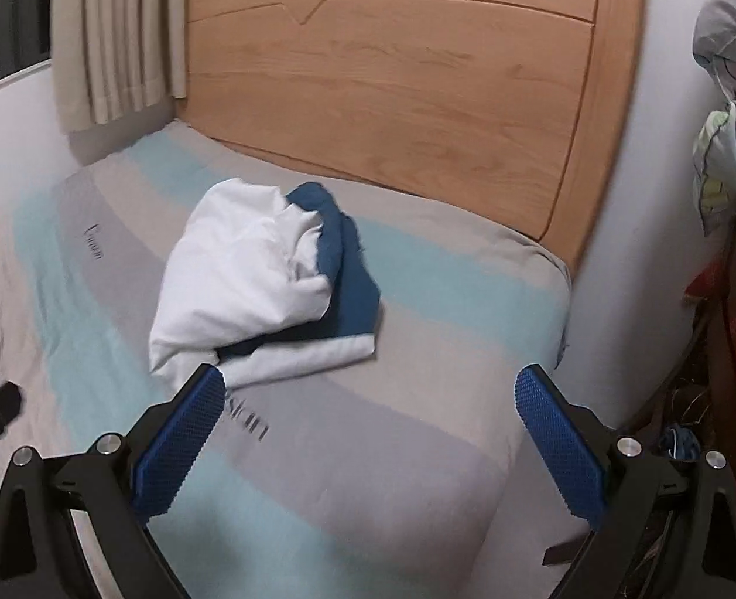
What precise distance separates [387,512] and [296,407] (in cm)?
13.9

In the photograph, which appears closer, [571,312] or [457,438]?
[457,438]

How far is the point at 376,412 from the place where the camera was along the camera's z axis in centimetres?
35.1

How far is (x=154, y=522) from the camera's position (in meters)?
0.256

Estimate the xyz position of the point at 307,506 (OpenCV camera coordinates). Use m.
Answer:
(-0.054, 0.186, 0.281)

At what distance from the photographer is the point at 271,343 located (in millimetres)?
367

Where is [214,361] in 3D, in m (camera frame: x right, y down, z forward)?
(-0.167, 0.069, 0.364)

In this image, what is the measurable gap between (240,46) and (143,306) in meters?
0.716

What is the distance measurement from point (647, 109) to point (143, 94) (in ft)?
4.484

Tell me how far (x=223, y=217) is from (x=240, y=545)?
419 mm

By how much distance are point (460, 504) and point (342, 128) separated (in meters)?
0.717

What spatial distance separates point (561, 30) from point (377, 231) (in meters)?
0.455

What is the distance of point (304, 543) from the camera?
25.6 cm

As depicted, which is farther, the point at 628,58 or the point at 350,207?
the point at 350,207

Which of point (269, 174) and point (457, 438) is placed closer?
point (457, 438)

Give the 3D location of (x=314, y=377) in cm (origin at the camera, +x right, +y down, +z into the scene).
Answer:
(-5.7, 8.4, 37.8)

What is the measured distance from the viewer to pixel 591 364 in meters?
0.765

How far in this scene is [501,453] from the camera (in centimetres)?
32.7

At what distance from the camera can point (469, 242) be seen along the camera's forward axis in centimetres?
57.2

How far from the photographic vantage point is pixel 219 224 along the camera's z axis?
47.9 centimetres

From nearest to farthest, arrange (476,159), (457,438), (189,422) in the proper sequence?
(189,422)
(457,438)
(476,159)

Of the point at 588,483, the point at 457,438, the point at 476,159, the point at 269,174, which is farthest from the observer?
the point at 269,174

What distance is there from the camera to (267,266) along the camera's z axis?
1.099ft
